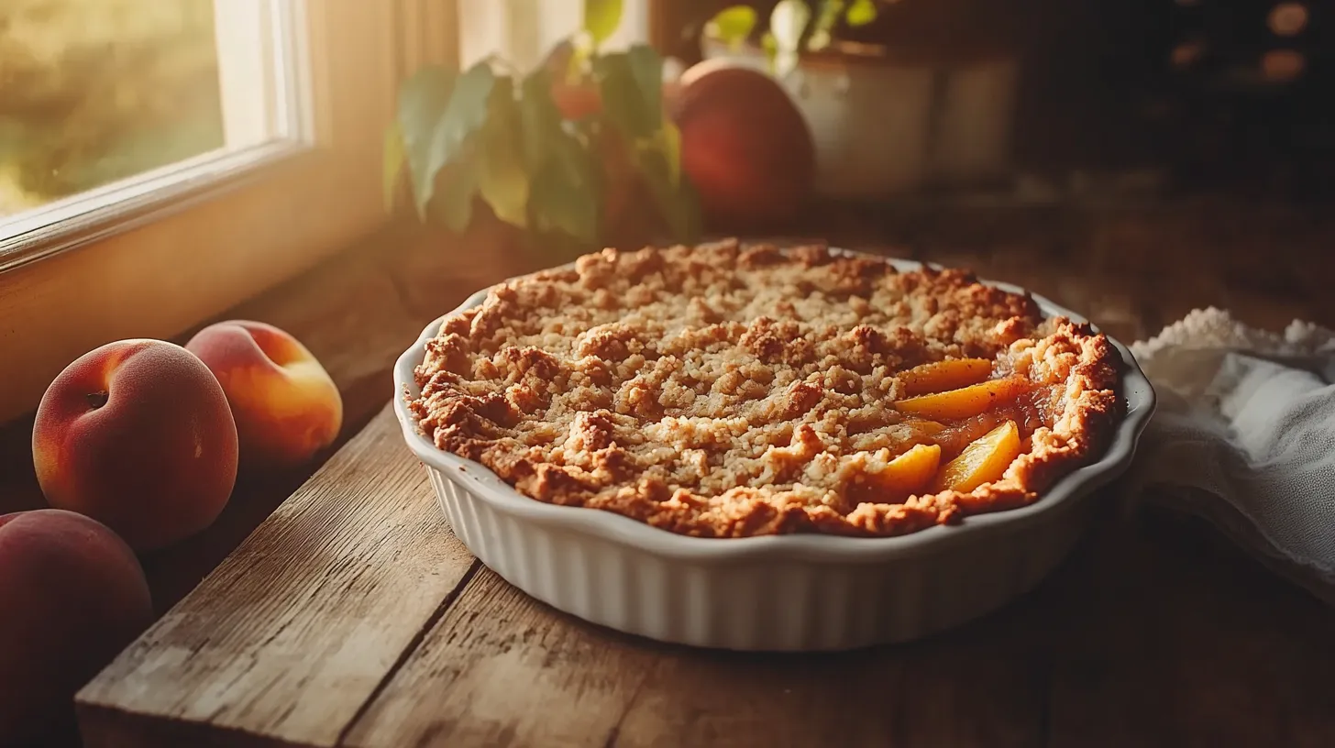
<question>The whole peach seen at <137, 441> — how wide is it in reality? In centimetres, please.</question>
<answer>about 7.6 centimetres</answer>
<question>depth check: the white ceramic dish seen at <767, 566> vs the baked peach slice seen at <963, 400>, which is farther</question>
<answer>the baked peach slice</answer>
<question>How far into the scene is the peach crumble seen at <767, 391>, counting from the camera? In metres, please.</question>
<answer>about 0.659 metres</answer>
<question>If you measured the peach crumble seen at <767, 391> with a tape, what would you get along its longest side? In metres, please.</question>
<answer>about 0.265 metres</answer>
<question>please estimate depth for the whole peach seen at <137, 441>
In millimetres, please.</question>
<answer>about 606 millimetres</answer>
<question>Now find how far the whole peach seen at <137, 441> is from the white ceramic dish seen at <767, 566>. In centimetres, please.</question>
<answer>about 23.2 centimetres</answer>
